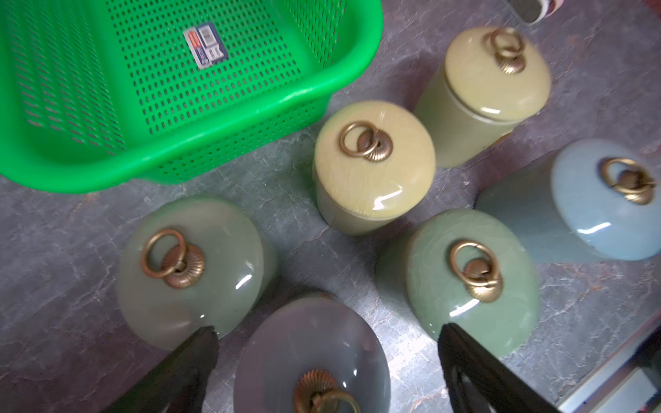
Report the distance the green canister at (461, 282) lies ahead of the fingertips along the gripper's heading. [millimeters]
About 33 mm along the axis.

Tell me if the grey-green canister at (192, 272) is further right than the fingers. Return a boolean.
False

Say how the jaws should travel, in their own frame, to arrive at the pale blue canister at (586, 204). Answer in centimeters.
Move the gripper 16.4 cm to the right, 2.3 cm up and 6.8 cm forward.

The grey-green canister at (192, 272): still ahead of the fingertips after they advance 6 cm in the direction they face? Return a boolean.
False

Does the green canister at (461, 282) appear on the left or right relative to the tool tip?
It's right for the green canister at (461, 282).

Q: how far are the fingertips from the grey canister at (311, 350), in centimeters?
Looks like 1.3 cm.

